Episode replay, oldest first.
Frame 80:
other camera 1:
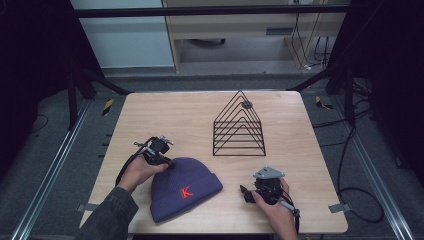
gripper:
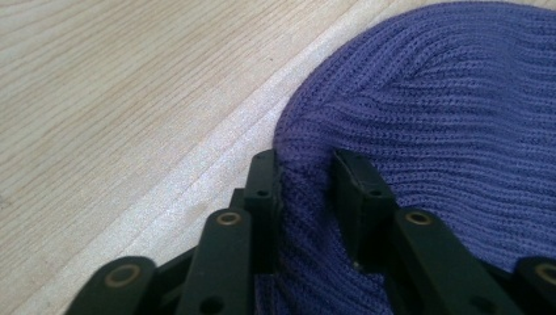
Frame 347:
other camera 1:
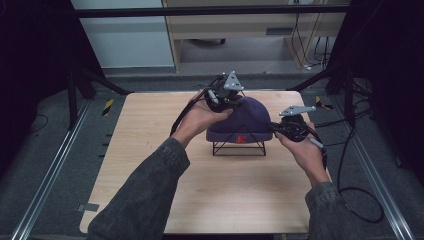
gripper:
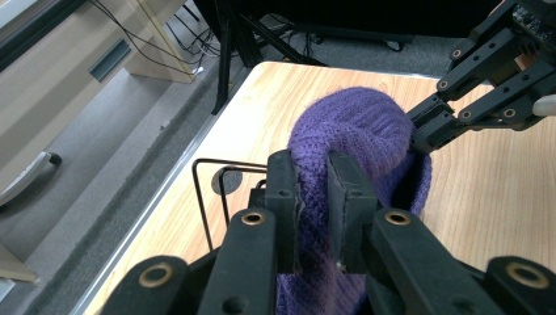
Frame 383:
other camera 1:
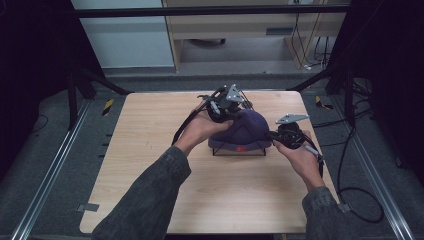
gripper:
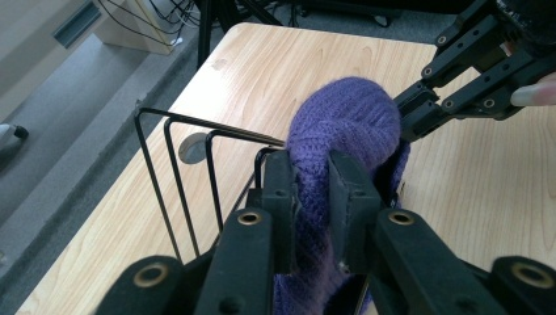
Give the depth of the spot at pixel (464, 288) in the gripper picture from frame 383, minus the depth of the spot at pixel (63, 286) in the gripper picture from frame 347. -1.041 m
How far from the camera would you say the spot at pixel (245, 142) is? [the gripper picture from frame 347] approx. 0.445 m
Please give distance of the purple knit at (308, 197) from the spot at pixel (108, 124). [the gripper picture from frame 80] approx. 0.087 m
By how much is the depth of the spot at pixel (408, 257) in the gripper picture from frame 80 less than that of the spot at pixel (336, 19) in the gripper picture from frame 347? 1.222 m
